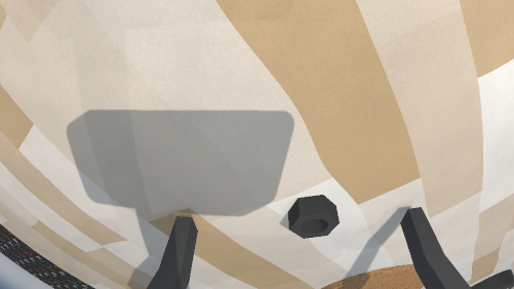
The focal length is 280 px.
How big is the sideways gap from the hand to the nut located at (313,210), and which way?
0.1 in to the right.
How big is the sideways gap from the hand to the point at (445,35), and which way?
1.4 in to the right.
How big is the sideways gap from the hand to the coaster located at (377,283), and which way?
2.1 in to the right.
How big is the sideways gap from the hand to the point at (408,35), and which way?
0.9 in to the right.
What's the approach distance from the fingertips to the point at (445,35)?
0.2 in.
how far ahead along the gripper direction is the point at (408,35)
0.2 in.
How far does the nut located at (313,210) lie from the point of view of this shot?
3.6 in.
